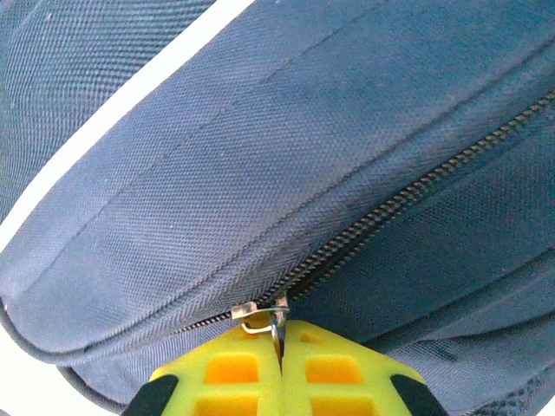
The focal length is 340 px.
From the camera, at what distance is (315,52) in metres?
0.068

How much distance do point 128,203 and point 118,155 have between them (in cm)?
1.3

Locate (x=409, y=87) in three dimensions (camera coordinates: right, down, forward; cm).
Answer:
(2.5, -2.4, 6.4)

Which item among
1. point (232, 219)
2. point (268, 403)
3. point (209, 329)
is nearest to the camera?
point (268, 403)

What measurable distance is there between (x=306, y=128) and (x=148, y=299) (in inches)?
2.28

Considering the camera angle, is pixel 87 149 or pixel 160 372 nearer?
pixel 160 372

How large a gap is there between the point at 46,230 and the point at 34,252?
0.41 inches

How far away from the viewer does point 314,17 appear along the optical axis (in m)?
0.068

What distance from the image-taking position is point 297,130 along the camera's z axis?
0.229 ft

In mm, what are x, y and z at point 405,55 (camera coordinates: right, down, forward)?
(24, -30, 64)

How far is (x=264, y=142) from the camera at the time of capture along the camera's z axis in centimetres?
7.2

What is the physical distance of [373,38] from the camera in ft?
0.214

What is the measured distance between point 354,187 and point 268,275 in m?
0.027

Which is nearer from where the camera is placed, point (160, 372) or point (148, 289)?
point (160, 372)

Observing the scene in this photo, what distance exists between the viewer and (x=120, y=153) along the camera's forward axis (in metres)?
0.087

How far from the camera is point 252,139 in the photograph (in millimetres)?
73

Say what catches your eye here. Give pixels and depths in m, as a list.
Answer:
- dark zipper track [416,195]: 0.072 m

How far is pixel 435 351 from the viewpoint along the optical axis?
0.101 metres
